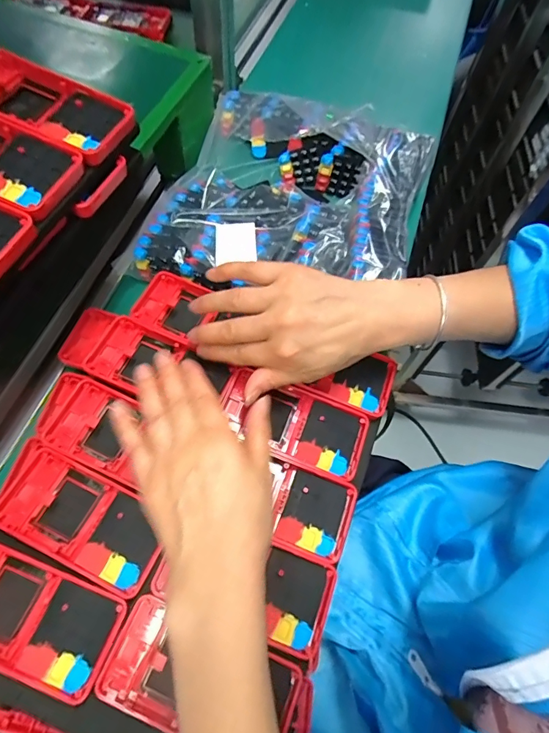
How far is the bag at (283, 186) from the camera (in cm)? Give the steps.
Edge pixels: (133, 244), (407, 256)
Physical size ≈ 32.5 cm
Apparent size = √((407 - 133)² + (256 - 244)²) = 274 px
Focal length ≈ 430 px
Distance = focal length · physical size / apparent size = 430 · 32.5 / 274 = 51.0 cm
